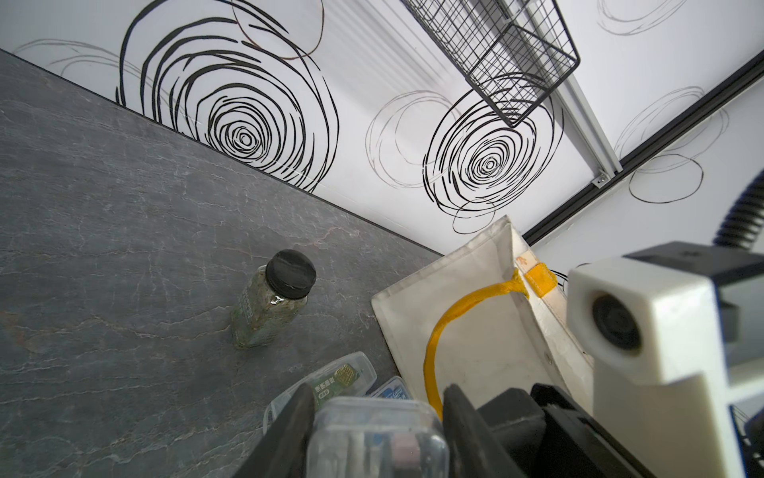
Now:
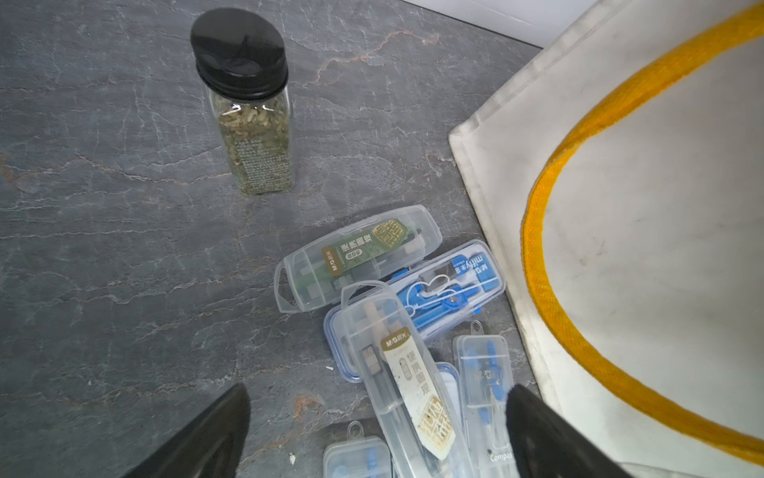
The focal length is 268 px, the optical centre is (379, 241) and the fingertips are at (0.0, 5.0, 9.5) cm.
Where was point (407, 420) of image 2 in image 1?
out of view
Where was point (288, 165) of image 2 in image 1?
[283, 327]
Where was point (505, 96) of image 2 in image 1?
[406, 284]
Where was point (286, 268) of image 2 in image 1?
[272, 410]
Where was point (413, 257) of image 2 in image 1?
[360, 392]
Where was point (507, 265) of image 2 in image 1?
[415, 393]
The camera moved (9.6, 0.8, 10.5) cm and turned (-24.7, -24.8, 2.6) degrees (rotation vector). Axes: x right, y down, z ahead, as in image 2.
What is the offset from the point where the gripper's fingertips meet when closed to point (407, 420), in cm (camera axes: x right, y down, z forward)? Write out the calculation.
Same point in image 1: out of view, so can't triangulate
Depth by eye ≈ 16.3 cm
Right of the camera ≈ 1.7 cm
Down from the camera ≈ 10.2 cm
Offset = (right, down, depth) − fingertips = (1.7, 10.2, 16.3) − (0.0, 5.0, 9.5) = (1.7, 5.2, 6.8) cm
Between the fingers? no
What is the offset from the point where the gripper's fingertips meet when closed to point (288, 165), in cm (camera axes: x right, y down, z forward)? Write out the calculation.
Same point in image 1: (283, 327)
Lens distortion: small
With the camera's turn undone = (283, 327) rotated by (24.7, 24.8, -2.6) degrees = (407, 207)
Parallax in x = 407 − 288 = 119 px
Pixels from centre = 407 − 379 = 28 px
Depth = (focal length × move right − pixels from centre × move ahead) ÷ parallax = (268 × 9.6 − 28 × 10.5) ÷ 119 = (2572.8 − 294) ÷ 119 = 2278.8 ÷ 119 = 19.1 cm
Right of the camera ≈ -6.5 cm
Down from the camera ≈ -5.1 cm
Offset = (right, down, depth) − fingertips = (-6.5, -5.1, 19.1) − (0.0, 5.0, 9.5) = (-6.5, -10.1, 9.6) cm
Between the fingers? no
